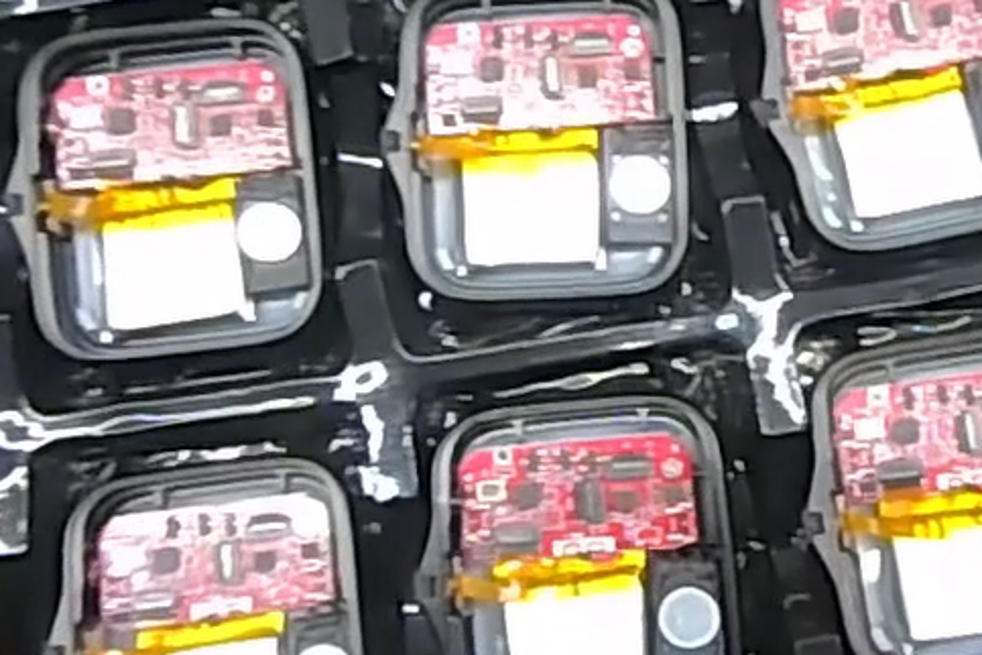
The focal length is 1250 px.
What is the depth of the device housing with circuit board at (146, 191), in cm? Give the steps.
Edge pixels: (166, 26), (166, 356)
Physical size ≈ 4.3 cm
Size in pixels = 356 - 26 = 330 px
Distance = focal length × physical size / size in pixels = 1250 × 4.3 / 330 = 16.3 cm
